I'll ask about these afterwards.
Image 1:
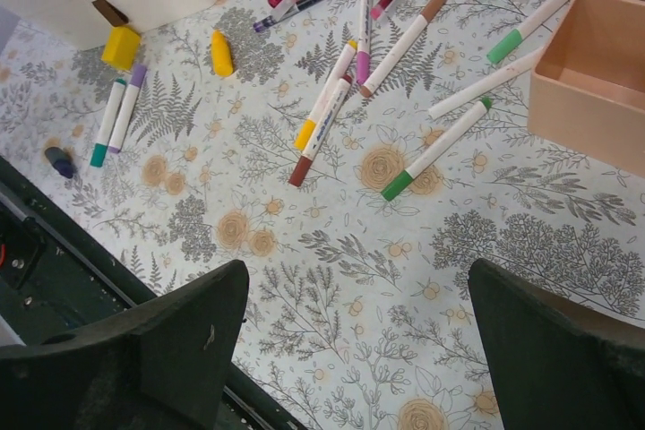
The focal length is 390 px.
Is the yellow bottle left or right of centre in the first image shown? left
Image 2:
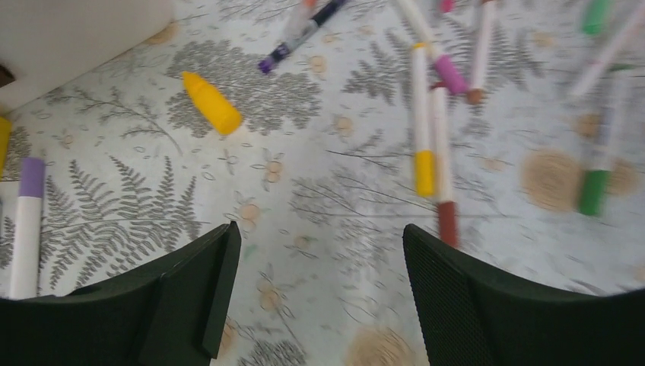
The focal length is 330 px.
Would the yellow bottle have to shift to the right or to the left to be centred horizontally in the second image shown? right
